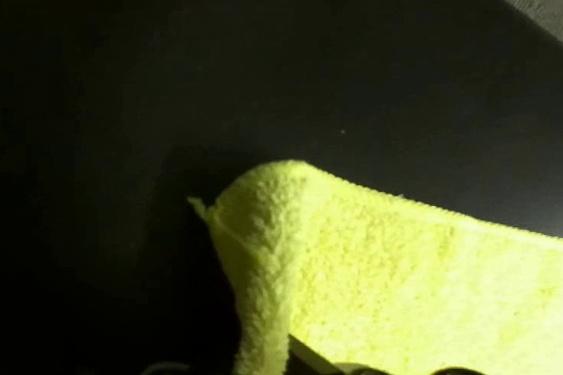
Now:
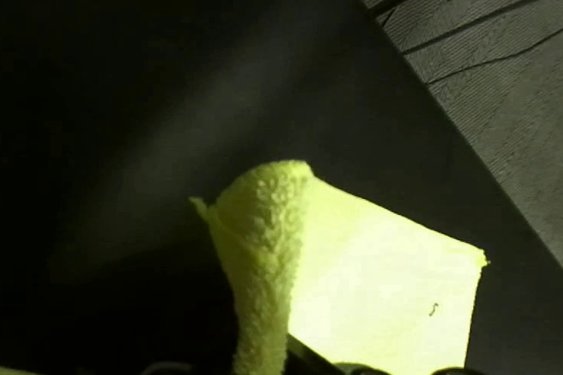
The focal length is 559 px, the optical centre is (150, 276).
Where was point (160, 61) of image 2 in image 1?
[143, 237]
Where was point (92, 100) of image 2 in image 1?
[57, 357]
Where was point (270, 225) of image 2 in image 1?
moved
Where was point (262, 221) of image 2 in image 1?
moved
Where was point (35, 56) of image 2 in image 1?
out of view
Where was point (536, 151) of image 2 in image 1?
out of view
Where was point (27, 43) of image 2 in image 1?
out of view
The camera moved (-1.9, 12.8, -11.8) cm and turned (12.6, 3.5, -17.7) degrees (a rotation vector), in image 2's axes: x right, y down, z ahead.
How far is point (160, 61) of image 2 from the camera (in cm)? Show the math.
Match in image 1: (143, 237)
Lens distortion: small
With the camera's turn undone = (143, 237) rotated by (-12.6, -3.5, 17.7) degrees = (102, 353)
Parallax in y = 353 − 61 = 292 px
Pixels from centre = 353 − 276 = 77 px
Depth = (focal length × move down − pixels from centre × move ahead) ÷ parallax = (559 × 12.8 − 77 × (-11.8)) ÷ 292 = (7155.2 − (-908.6)) ÷ 292 = 8063.8 ÷ 292 = 27.6 cm
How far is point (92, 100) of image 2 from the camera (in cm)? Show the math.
Match in image 1: (57, 357)
Lens distortion: small
With the camera's turn undone = (57, 357) rotated by (-12.6, -3.5, 17.7) degrees = (-25, 448)
Parallax in y = 448 − 100 = 348 px
Pixels from centre = 448 − 276 = 172 px
Depth = (focal length × move down − pixels from centre × move ahead) ÷ parallax = (559 × 12.8 − 172 × (-11.8)) ÷ 348 = (7155.2 − (-2029.6)) ÷ 348 = 9184.8 ÷ 348 = 26.4 cm
